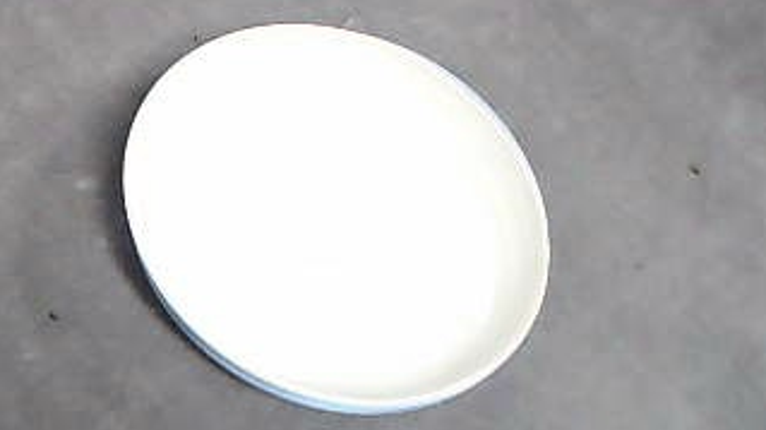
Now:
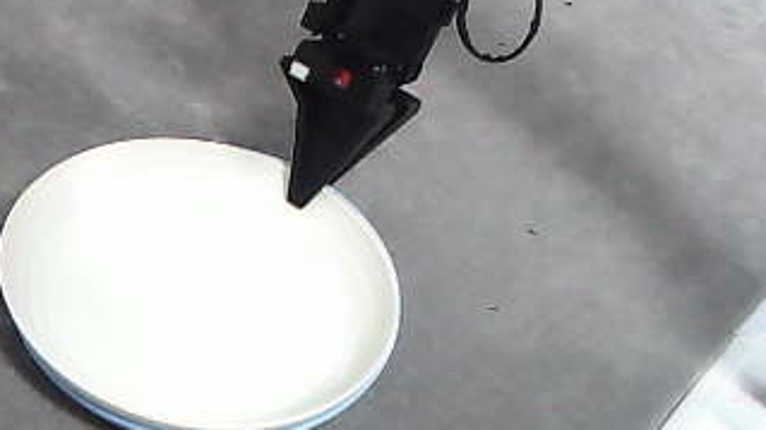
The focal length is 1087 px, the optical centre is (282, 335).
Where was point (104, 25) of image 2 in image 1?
out of view
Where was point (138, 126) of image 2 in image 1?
out of view
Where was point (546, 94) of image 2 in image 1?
out of view
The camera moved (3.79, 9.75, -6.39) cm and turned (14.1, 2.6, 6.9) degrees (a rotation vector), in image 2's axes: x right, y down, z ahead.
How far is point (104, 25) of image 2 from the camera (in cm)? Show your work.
Same point in image 1: out of view, so can't triangulate
Depth ≈ 71.3 cm
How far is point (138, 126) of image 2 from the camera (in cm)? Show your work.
Same point in image 1: out of view, so can't triangulate
Depth ≈ 66.0 cm
